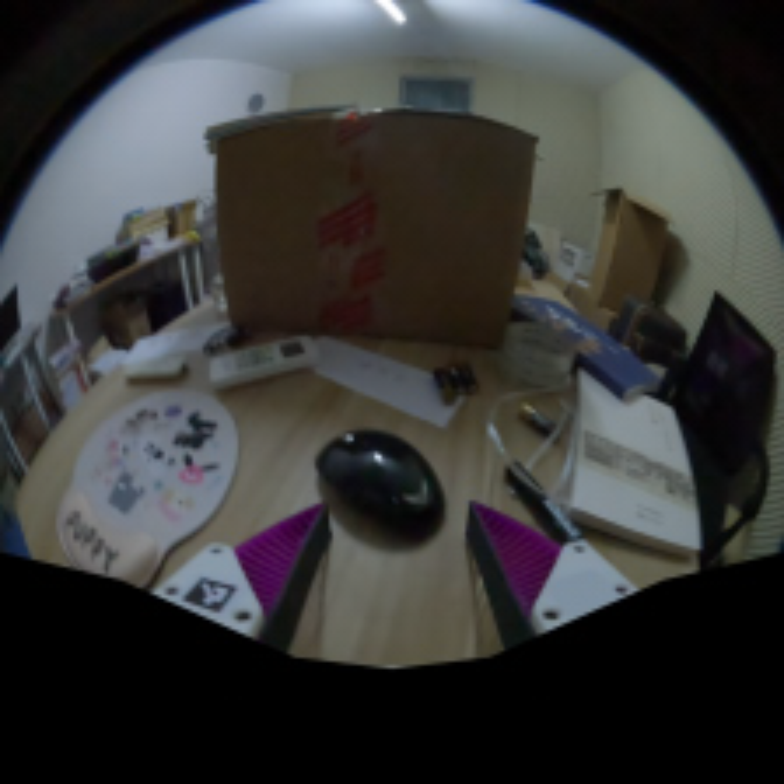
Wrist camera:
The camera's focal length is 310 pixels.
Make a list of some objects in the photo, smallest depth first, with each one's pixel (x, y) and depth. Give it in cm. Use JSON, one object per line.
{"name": "black computer mouse", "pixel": [376, 474], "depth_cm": 19.9}
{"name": "black pen", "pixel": [519, 477], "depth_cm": 22.2}
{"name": "small battery", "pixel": [530, 414], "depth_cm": 28.9}
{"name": "white remote control", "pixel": [232, 369], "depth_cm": 31.7}
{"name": "cardboard box", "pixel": [393, 225], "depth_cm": 32.5}
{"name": "small battery", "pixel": [442, 379], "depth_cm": 32.8}
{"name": "white paper sheet", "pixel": [411, 390], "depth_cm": 33.0}
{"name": "blue book", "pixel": [600, 355], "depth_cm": 37.2}
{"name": "white paper sheet", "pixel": [180, 341], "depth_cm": 41.5}
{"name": "cardboard box", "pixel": [579, 292], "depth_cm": 190.4}

